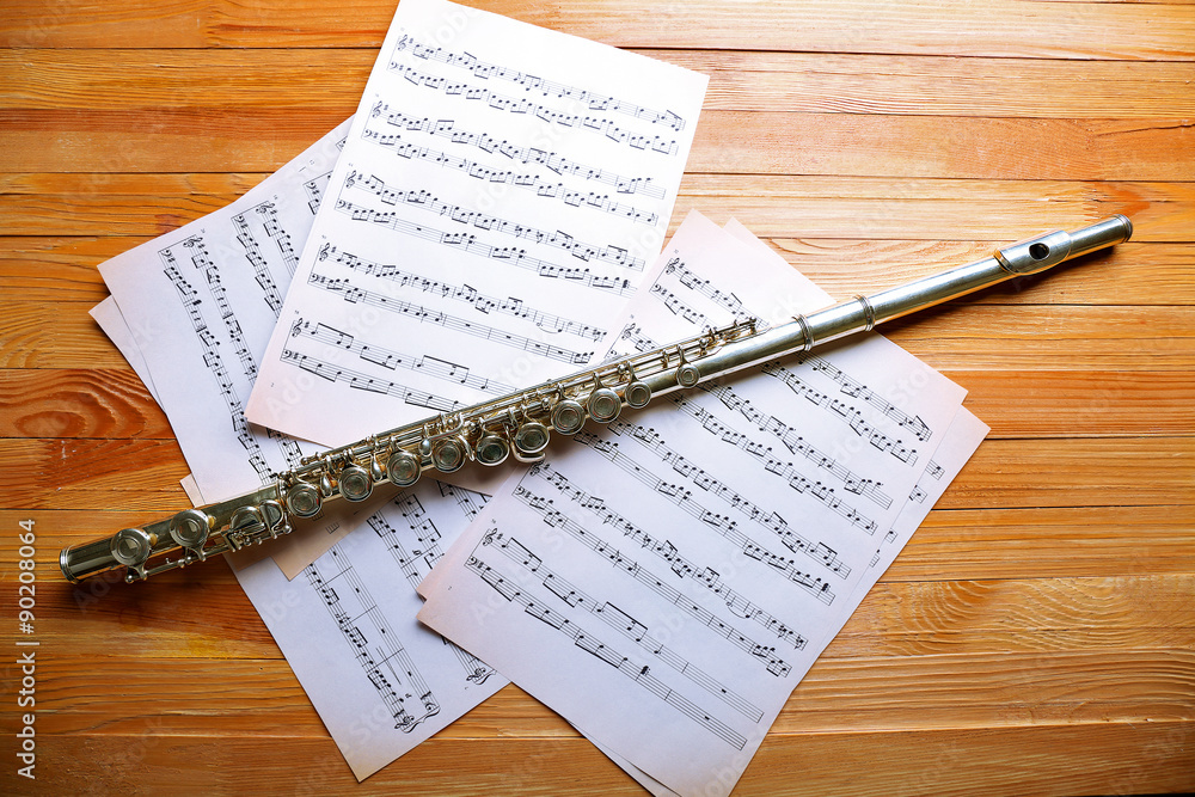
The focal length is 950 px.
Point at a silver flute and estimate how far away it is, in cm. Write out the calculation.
Pixel: (546, 416)
Endpoints: (66, 574), (1127, 222)
Size in the image = sqrt((1127 - 66)^2 + (574 - 222)^2) = 1118 px
Physical size: about 67.0 cm
Distance from the camera = focal length * physical size / size in the image = 950 * 67.0 / 1118 = 56.9 cm
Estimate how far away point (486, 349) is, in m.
0.593
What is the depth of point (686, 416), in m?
0.596
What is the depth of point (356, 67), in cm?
62.0
